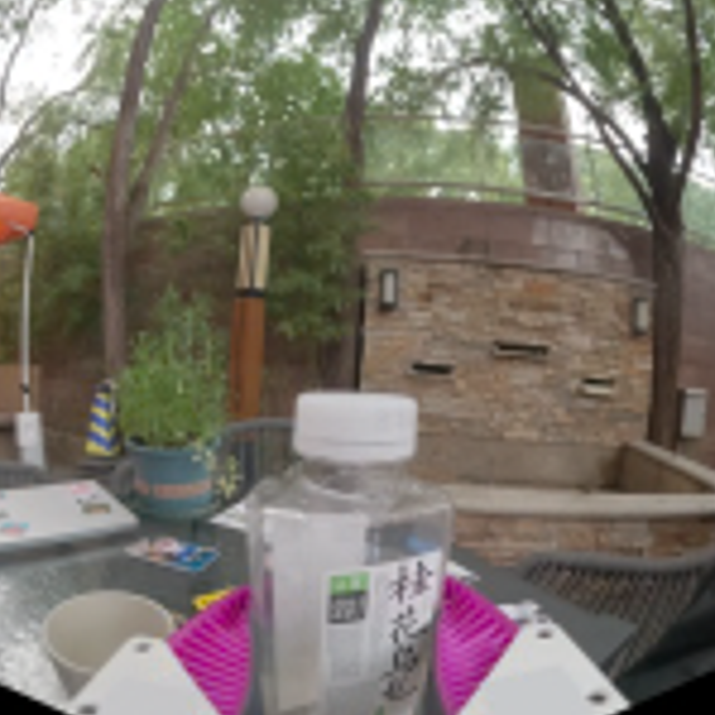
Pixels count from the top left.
The green plant at column 175, row 415 lies at roughly 0.57 meters from the camera.
From the viewpoint of this photo, the spot at pixel column 290, row 141 is 2.97 meters away.
The camera depth at the stone wall at column 525, row 357 is 3.19 meters.
Going straight from the stone wall at column 525, row 357 to the green plant at column 175, row 415 covers 3.08 meters.
The picture puts the spot at pixel column 74, row 443 at a depth of 3.34 meters.
The straight-line distance between the spot at pixel column 203, row 179 and the spot at pixel column 74, row 443 is 2.73 meters.
The distance from the camera to the spot at pixel column 515, row 227 comes out to 3.31 meters.
In this image, the depth of the spot at pixel column 511, row 266 is roughly 3.23 meters.
